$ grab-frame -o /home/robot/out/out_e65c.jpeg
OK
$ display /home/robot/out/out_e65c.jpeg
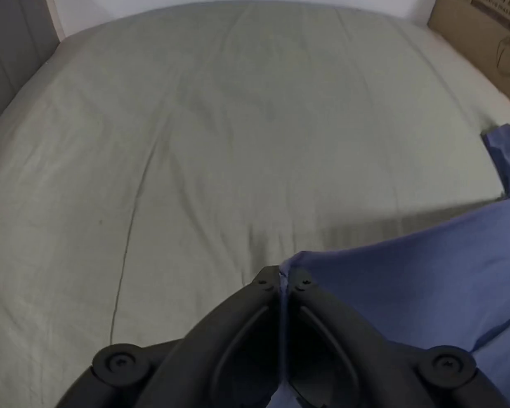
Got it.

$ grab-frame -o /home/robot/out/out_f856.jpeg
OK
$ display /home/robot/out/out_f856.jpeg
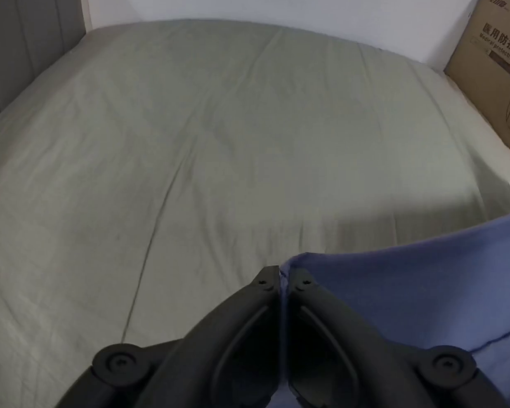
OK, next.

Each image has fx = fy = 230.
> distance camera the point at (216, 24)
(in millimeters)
The point at (216, 24) appears at a camera distance of 583 mm.
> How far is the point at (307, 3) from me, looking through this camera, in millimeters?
Looking through the camera, the point at (307, 3) is about 562 mm away.
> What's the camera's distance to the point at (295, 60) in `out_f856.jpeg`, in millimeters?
The estimated depth of the point at (295, 60) in `out_f856.jpeg` from the camera is 470 mm.
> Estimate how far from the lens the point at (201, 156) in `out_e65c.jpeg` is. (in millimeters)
In camera coordinates, the point at (201, 156) in `out_e65c.jpeg` has a depth of 250 mm.
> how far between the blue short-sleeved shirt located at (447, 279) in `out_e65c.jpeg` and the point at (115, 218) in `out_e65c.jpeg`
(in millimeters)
The distance separating the blue short-sleeved shirt located at (447, 279) in `out_e65c.jpeg` and the point at (115, 218) in `out_e65c.jpeg` is roughly 333 mm.
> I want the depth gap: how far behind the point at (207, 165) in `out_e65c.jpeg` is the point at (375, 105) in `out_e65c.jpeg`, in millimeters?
Taking the point at (207, 165) in `out_e65c.jpeg` as the reference, the point at (375, 105) in `out_e65c.jpeg` is farther away by 47 mm.
